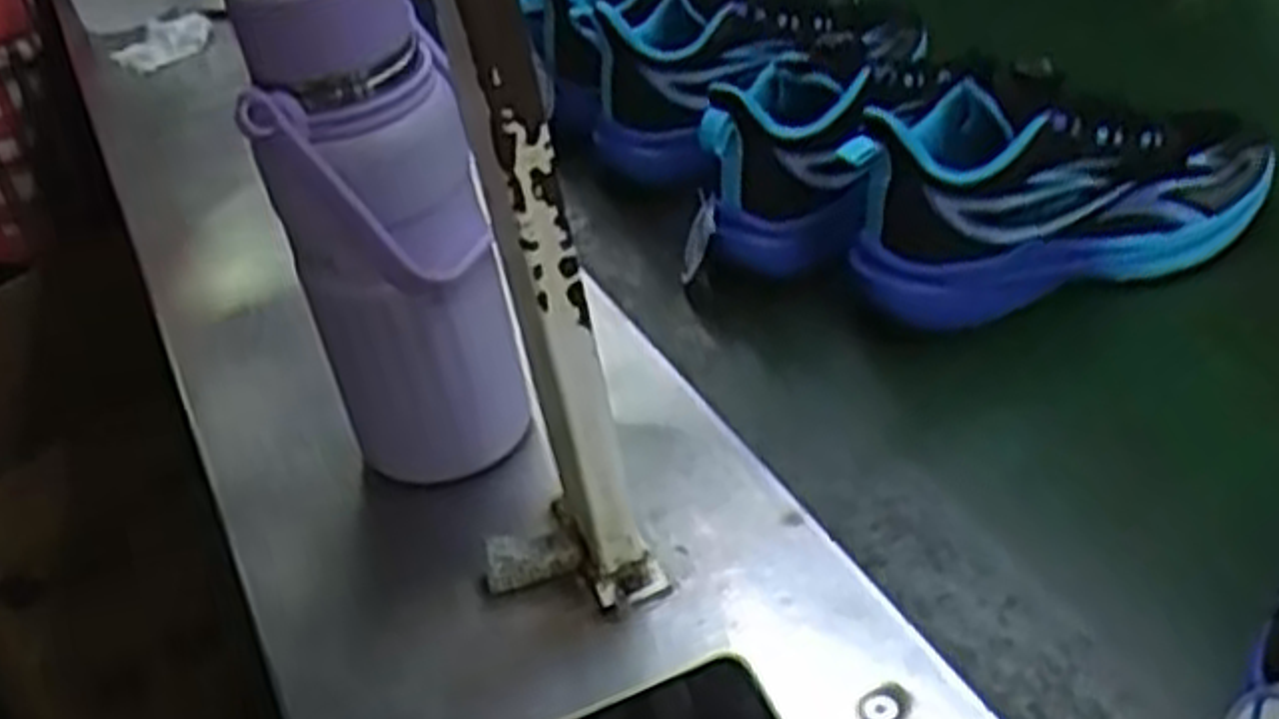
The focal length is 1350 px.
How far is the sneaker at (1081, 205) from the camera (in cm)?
73.2
